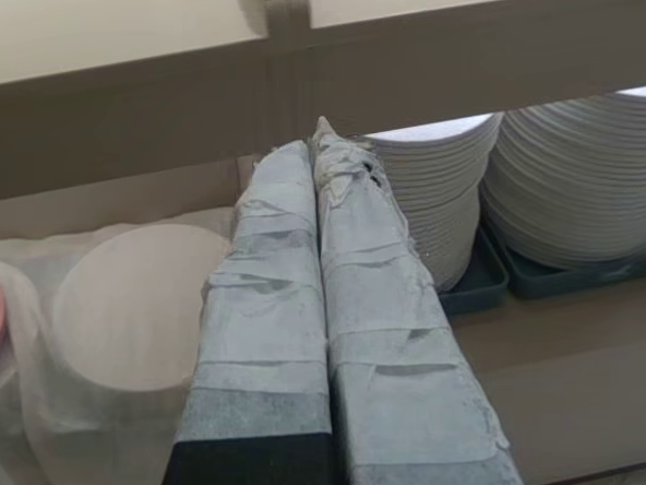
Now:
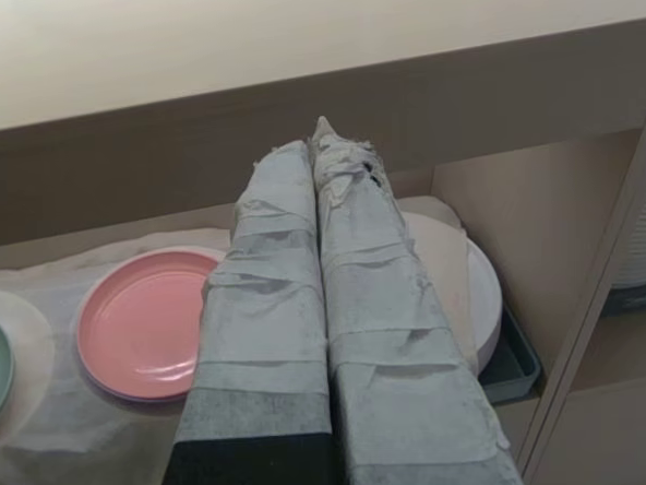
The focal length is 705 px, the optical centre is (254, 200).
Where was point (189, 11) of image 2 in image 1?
out of view
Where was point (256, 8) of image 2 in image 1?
out of view
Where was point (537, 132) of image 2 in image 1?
[148, 158]
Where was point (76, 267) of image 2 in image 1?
out of view
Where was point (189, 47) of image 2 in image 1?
out of view
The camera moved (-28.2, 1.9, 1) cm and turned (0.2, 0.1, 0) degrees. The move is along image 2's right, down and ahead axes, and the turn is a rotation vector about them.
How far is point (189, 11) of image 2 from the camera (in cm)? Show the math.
Match in image 1: out of view, so can't triangulate
Depth by eye ≈ 49.1 cm
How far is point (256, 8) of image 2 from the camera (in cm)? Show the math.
Match in image 1: out of view, so can't triangulate
Depth by eye ≈ 48.6 cm
